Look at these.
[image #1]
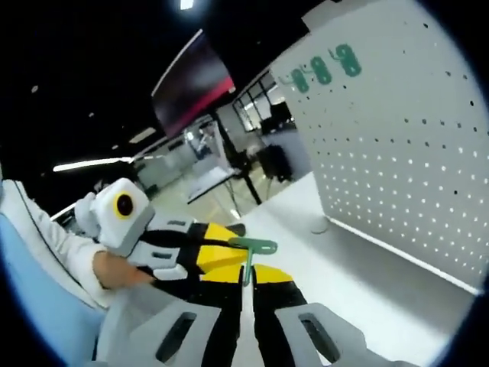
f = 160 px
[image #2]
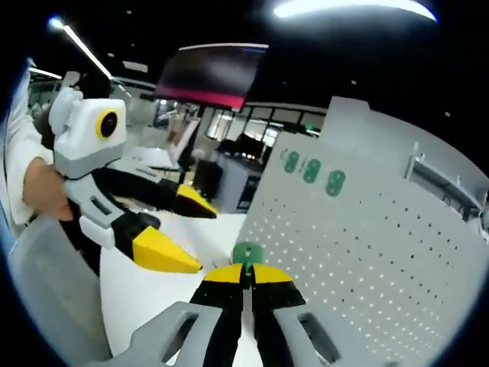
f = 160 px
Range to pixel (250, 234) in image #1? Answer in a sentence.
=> The distance from the camera to pixel (250, 234) in image #1 comes out to 18.2 inches.
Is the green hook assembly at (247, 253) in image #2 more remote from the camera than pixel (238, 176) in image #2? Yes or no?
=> no
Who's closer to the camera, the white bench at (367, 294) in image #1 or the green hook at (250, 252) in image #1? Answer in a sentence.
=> Between the green hook at (250, 252) in image #1 and the white bench at (367, 294) in image #1, the nearer to the camera turns out to be the green hook.
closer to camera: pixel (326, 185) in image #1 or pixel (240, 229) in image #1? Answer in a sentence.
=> Between pixel (240, 229) in image #1 and pixel (326, 185) in image #1, the nearer to the camera turns out to be pixel (326, 185) in image #1.
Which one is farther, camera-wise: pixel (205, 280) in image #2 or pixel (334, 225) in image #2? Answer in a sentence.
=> Between pixel (205, 280) in image #2 and pixel (334, 225) in image #2, the more distant from the lens is pixel (334, 225) in image #2.
